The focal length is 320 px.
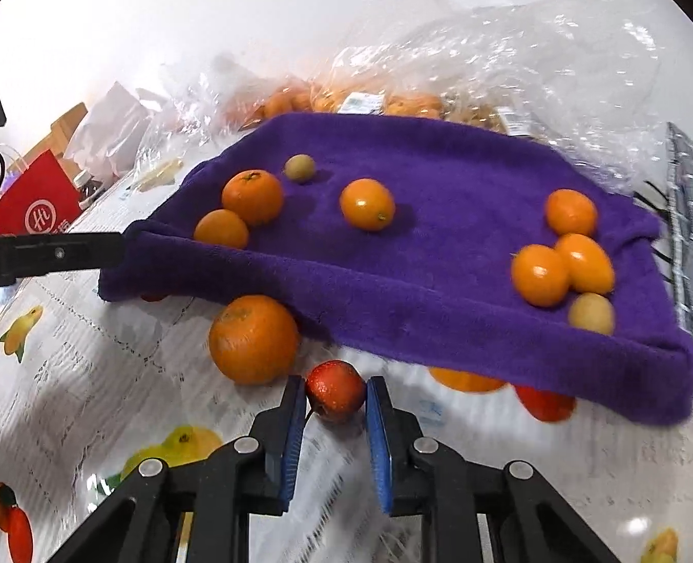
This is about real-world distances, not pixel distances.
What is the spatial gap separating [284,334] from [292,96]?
0.386 m

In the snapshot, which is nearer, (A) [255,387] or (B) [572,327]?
(B) [572,327]

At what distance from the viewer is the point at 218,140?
0.340 metres

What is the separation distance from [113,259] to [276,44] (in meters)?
0.452

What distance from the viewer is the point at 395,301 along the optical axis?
0.404 feet

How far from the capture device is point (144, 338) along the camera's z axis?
6.33 inches

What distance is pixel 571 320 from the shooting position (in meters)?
0.129

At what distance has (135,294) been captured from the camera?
182 millimetres

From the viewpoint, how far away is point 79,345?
160 mm

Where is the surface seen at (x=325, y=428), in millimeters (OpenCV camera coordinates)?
(-9, 62, 123)

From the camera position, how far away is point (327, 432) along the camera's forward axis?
4.78 inches

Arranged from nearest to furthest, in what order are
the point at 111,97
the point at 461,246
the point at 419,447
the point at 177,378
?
1. the point at 419,447
2. the point at 177,378
3. the point at 461,246
4. the point at 111,97

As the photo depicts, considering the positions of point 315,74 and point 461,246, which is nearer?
point 461,246

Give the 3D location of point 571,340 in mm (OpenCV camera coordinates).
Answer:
(92, 22, 102)

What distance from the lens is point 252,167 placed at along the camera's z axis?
25.9cm

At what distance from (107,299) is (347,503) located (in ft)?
0.663

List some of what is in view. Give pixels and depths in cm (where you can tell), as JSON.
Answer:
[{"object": "small red fruit", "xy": [335, 390], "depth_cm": 10.7}, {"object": "red paper bag", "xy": [35, 208]}]

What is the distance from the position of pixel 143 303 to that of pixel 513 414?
227 millimetres
